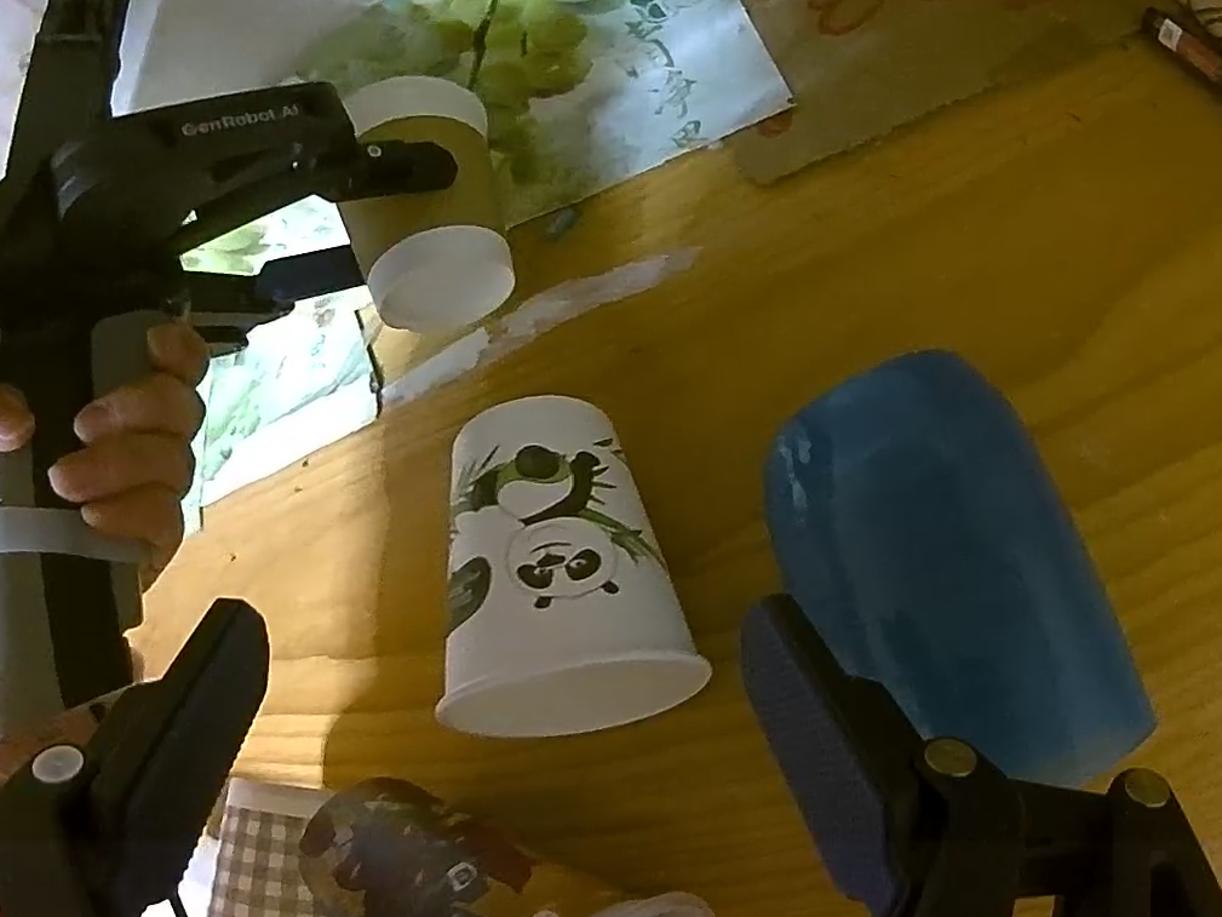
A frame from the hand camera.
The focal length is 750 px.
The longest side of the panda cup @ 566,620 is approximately one hundred millimetres.
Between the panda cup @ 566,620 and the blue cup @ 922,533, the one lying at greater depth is the panda cup.
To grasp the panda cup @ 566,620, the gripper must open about fifty-eight millimetres.
